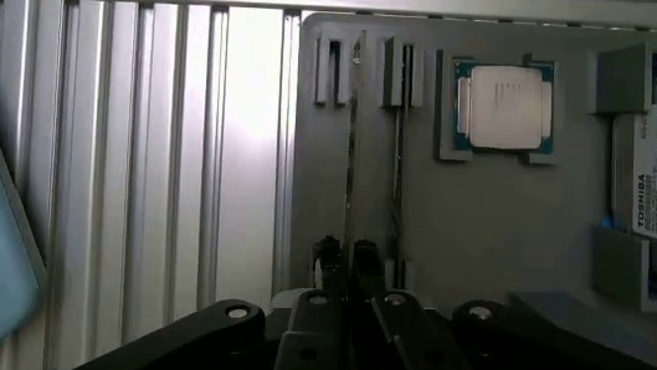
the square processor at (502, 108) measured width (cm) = 5.0
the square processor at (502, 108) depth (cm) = 24.9
